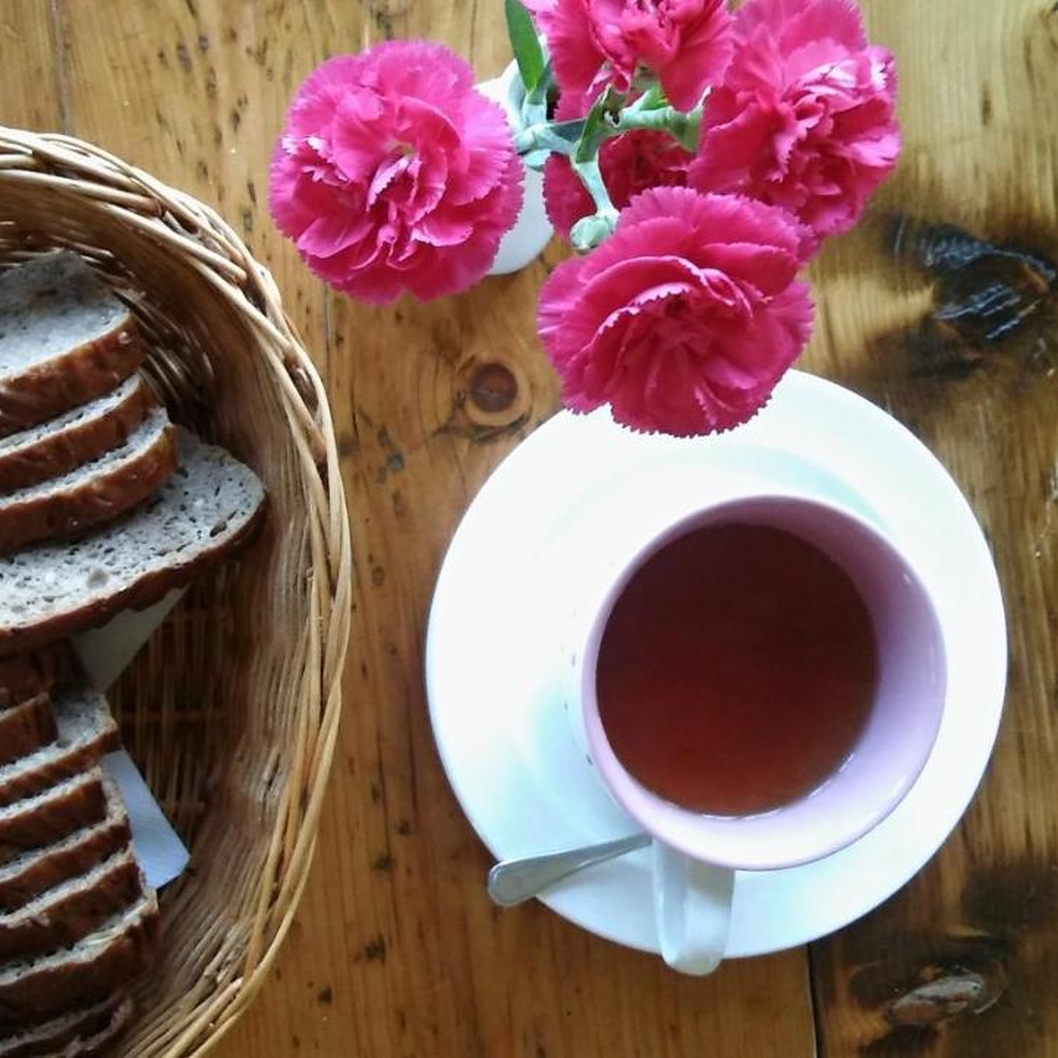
Give me the range from the camera to the white vase.
Answer:
That's 52.4 centimetres.
Depth to the metal spoon, please.
Answer:
51.2 centimetres from the camera.
Can you tell how far the white ceramic cup is from the camera?
Answer:
The camera is 48.8 centimetres from the white ceramic cup.
what depth is the spot at (151, 519) at
Answer:
The spot at (151, 519) sits about 53.1 centimetres away.
How far from the camera would you say the white saucer is?
Answer:
About 51.9 centimetres from the camera.
Range to the spot at (803, 460)?
Answer:
About 51.6 centimetres from the camera.
How far away does the spot at (1027, 405) sit from the point where this was shot?
Answer:
Somewhere near 57.4 centimetres.
How much distance separates the camera from the spot at (724, 674)?
Answer:
About 50.3 centimetres from the camera.
